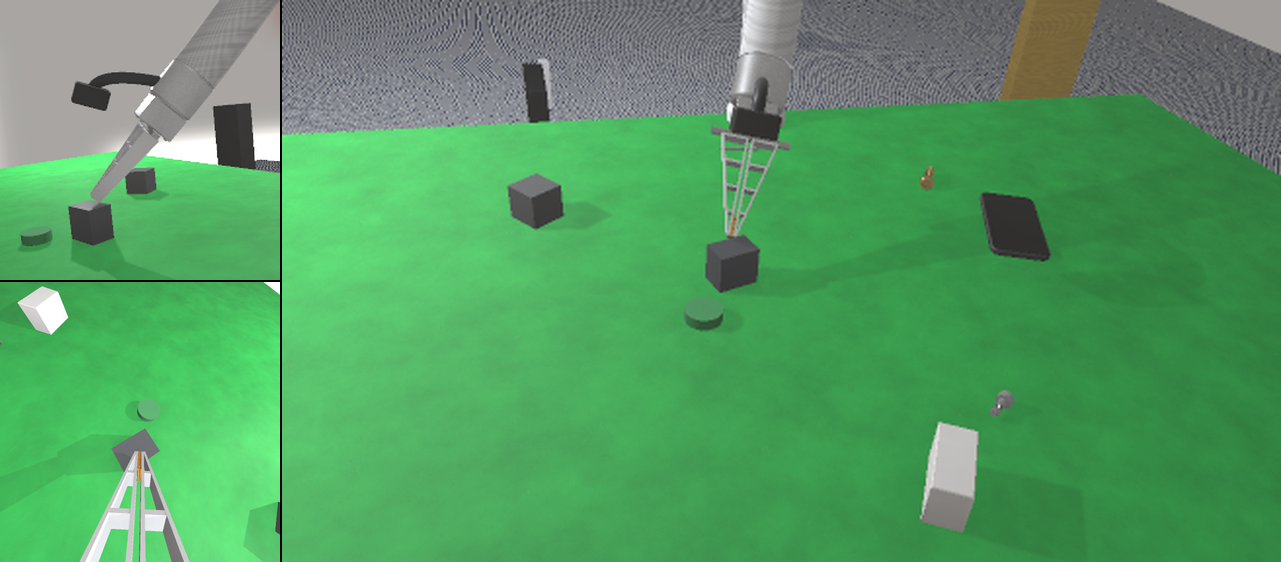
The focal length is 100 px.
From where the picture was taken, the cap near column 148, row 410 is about 7 inches away.
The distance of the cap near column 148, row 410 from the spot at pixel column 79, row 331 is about 10 inches.
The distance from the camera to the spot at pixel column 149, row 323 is 11 inches.
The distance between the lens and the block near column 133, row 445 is 5 inches.
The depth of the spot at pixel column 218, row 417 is 8 inches.
